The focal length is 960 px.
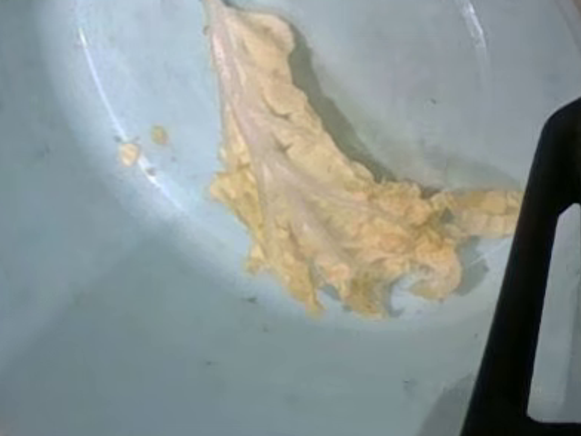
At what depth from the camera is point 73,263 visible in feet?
0.589

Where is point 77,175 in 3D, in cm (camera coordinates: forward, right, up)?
(17.9, -3.5, 0.8)

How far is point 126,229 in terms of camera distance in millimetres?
176

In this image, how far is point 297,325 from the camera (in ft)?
0.562

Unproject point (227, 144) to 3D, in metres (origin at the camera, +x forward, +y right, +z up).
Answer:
(0.173, -0.010, 0.013)

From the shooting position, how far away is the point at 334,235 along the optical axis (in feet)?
0.553

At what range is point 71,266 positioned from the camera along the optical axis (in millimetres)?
180

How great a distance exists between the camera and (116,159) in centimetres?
17.8

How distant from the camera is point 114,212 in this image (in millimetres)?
177

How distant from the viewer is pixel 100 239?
0.583 ft
